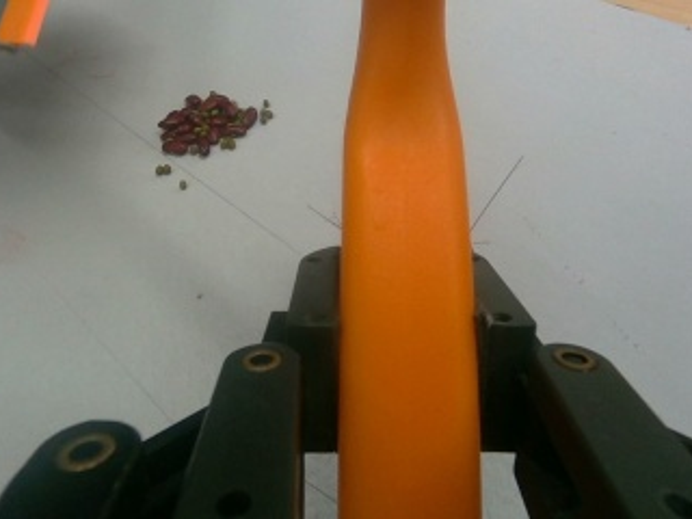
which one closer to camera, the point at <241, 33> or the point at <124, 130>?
point at <124, 130>
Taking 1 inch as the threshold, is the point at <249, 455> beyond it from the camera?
Yes
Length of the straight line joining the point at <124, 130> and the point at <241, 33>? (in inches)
4.6
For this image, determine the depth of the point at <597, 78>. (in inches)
11.5
